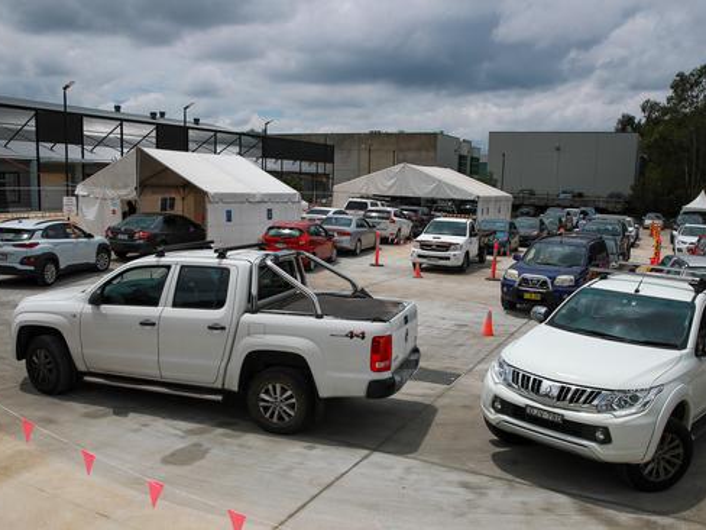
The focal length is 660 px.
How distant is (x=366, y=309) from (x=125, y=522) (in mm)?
3322

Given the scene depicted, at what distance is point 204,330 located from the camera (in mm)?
6814

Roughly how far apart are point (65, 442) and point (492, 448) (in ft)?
13.9

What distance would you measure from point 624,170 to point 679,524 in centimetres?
8043

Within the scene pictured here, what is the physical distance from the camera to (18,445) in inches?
245

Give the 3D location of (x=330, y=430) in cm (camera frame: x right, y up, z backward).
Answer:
(-24, -176, -699)

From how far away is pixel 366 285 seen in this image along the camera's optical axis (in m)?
18.2

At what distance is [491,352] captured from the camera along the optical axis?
10929mm

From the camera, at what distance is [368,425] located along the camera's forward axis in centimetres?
725

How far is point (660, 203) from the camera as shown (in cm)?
7147

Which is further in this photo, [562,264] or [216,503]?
[562,264]

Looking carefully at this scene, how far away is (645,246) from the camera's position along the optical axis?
3898 cm

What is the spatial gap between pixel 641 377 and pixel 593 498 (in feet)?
3.64

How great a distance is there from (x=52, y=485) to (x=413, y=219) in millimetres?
32867

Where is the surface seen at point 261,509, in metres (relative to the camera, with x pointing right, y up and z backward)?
(-0.72, -1.92, -5.17)

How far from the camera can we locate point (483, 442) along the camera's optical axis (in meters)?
6.88

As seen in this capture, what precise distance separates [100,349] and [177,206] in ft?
66.4

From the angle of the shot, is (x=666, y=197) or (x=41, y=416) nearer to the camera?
(x=41, y=416)

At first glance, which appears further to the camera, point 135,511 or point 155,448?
point 155,448

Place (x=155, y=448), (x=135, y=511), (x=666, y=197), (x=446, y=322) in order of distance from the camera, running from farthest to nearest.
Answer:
1. (x=666, y=197)
2. (x=446, y=322)
3. (x=155, y=448)
4. (x=135, y=511)

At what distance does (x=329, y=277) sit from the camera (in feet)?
64.2

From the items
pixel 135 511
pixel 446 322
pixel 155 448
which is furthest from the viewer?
pixel 446 322

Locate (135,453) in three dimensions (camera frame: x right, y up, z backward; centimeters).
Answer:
(-206, -178, -618)
